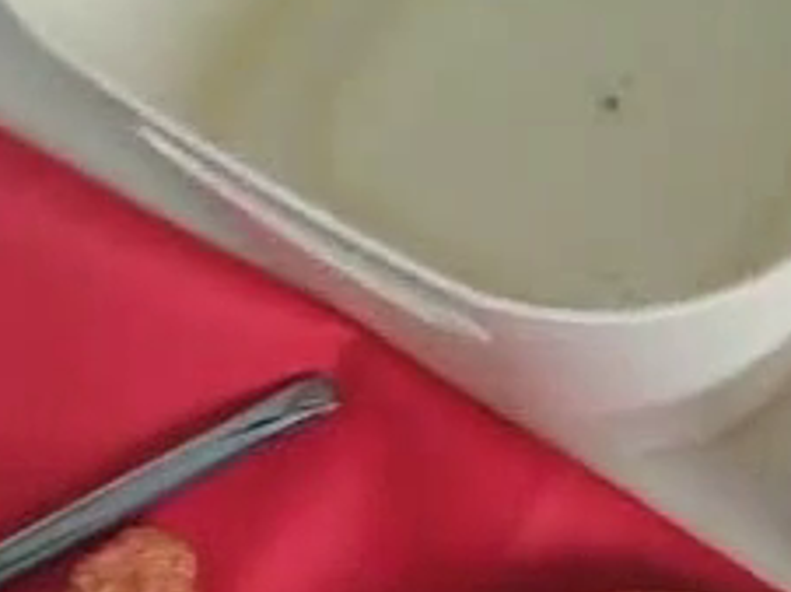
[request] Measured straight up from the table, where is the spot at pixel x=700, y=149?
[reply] 0 millimetres.
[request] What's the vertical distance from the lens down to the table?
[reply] 389 millimetres.
